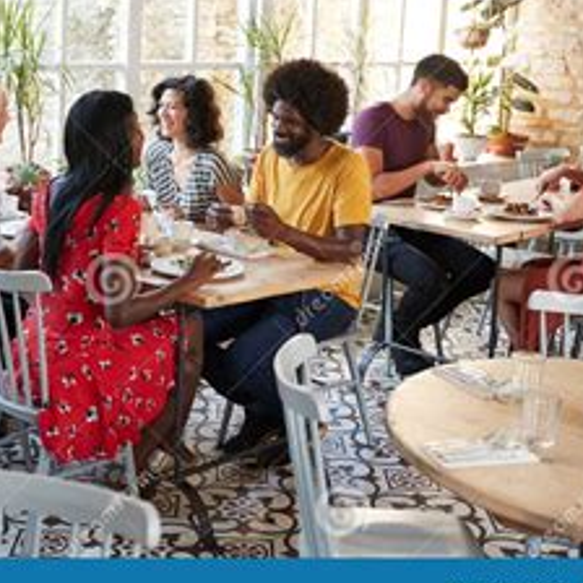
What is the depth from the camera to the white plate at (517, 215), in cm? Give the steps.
Edge pixels: (483, 213), (551, 218)
Physical size across the view ≈ 28.7 cm
Apparent size = sqrt((551 - 483)^2 + (218 - 213)^2) = 68 px
Focal length ≈ 1220 px
Distance = focal length * physical size / apparent size = 1220 * 28.7 / 68 = 514.9 cm
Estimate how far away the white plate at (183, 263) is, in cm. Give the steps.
Edge pixels: (149, 267), (245, 270)
Physical size across the view ≈ 28.9 cm
Apparent size = sqrt((245 - 149)^2 + (270 - 267)^2) = 96 px
Distance = focal length * physical size / apparent size = 1220 * 28.9 / 96 = 367.3 cm
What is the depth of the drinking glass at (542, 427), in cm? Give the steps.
Edge pixels: (541, 390), (539, 457)
Physical size across the view ≈ 13.4 cm
Apparent size = sqrt((541 - 539)^2 + (457 - 390)^2) = 67 px
Distance = focal length * physical size / apparent size = 1220 * 13.4 / 67 = 244.0 cm
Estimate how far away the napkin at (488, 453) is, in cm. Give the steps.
Edge pixels: (427, 453), (537, 454)
Physical size across the view ≈ 21.5 cm
Apparent size = sqrt((537 - 427)^2 + (454 - 453)^2) = 110 px
Distance = focal length * physical size / apparent size = 1220 * 21.5 / 110 = 238.5 cm
